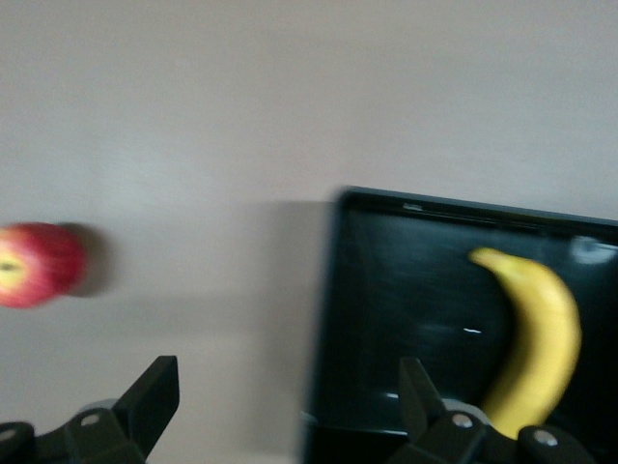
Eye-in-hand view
> Work out how much the end effector should move sideways and vertically to point at the banana at (533, 381).
(A) left by 203 mm; up by 78 mm
(B) right by 203 mm; down by 78 mm
(C) right by 203 mm; up by 78 mm
(D) left by 203 mm; down by 78 mm
(B) right by 203 mm; down by 78 mm
> Need depth of the apple at (42, 255) from the camera.
(A) 293 mm
(B) 564 mm
(A) 293 mm
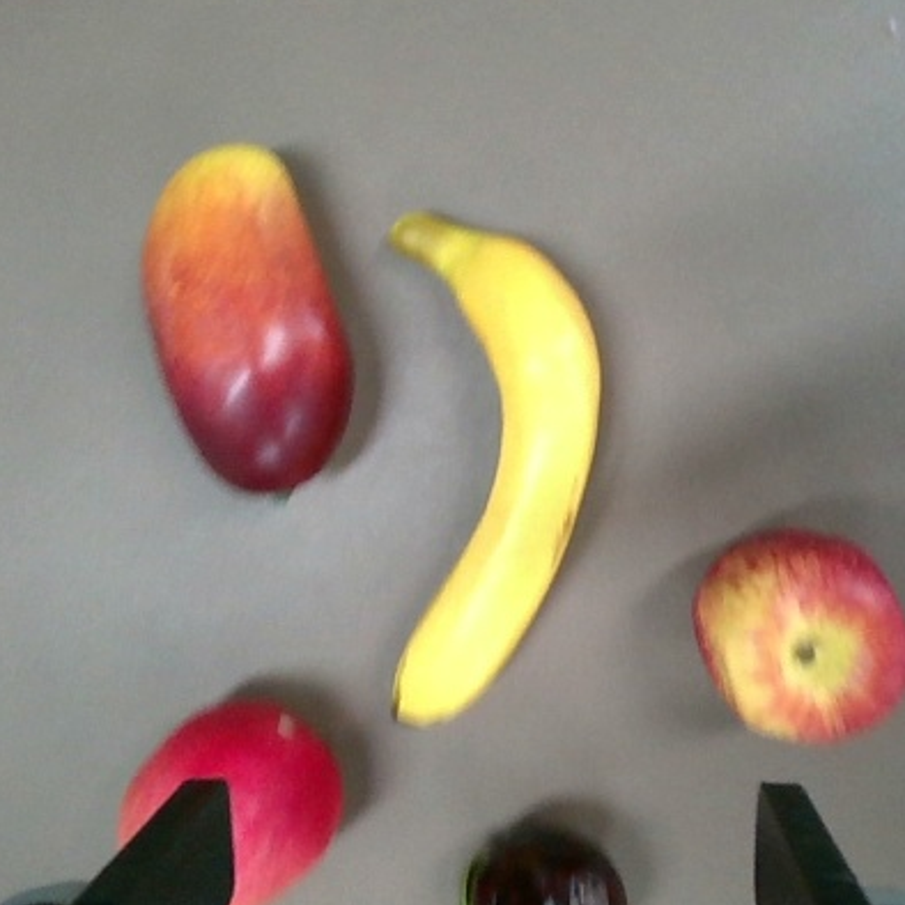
> Work out how much the end effector should move sideways and vertically to point at the banana at (524, 311).
(A) right by 2 mm; up by 112 mm
(B) right by 2 mm; down by 112 mm
(A) right by 2 mm; up by 112 mm
> Need depth of the apple at (805, 637) from the camera.
(A) 288 mm
(B) 141 mm
(A) 288 mm
